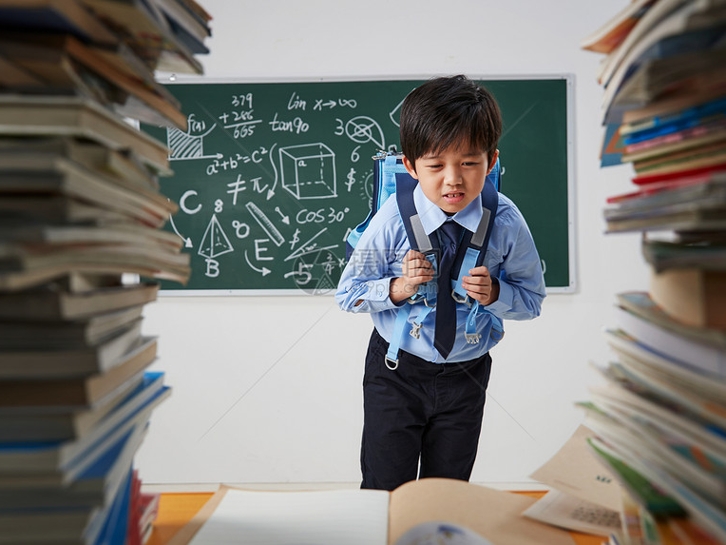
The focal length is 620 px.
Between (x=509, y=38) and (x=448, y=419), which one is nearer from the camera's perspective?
(x=448, y=419)

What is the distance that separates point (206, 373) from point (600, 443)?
8.11 ft

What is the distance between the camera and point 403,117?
59.0 inches

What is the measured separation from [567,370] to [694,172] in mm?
2473

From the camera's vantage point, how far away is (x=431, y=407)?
1479 millimetres

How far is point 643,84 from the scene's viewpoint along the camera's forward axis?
0.48 m

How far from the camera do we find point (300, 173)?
281 cm

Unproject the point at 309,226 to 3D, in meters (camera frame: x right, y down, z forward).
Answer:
(-0.24, -0.21, 2.81)

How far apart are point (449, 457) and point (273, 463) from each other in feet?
5.14

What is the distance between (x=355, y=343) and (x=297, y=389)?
1.12 feet

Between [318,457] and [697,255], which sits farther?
[318,457]

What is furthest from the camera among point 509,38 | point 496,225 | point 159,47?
point 509,38

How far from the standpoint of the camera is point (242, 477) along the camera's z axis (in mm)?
2859

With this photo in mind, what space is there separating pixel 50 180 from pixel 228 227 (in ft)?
8.00

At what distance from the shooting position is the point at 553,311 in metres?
2.82

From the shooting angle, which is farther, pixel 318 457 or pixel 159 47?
pixel 318 457

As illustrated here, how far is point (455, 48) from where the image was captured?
278cm

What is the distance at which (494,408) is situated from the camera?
283 centimetres

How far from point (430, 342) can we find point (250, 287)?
153cm

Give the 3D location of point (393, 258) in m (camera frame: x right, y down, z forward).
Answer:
(0.08, -0.04, 1.54)

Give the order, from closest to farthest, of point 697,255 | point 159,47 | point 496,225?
1. point 697,255
2. point 159,47
3. point 496,225

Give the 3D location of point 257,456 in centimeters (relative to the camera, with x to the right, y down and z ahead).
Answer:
(-49, 85, 285)

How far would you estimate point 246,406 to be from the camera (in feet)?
9.35
